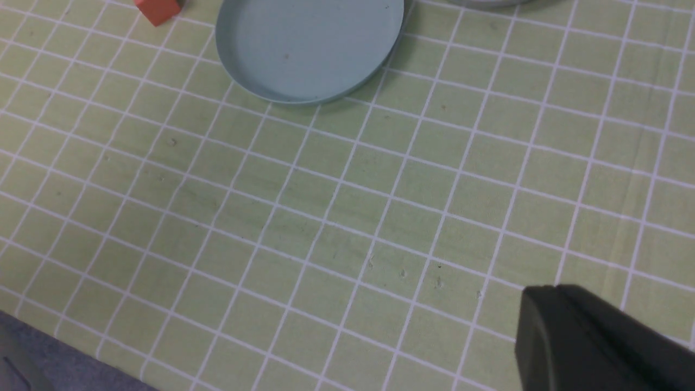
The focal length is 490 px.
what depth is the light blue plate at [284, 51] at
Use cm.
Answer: Close to 48.9 cm.
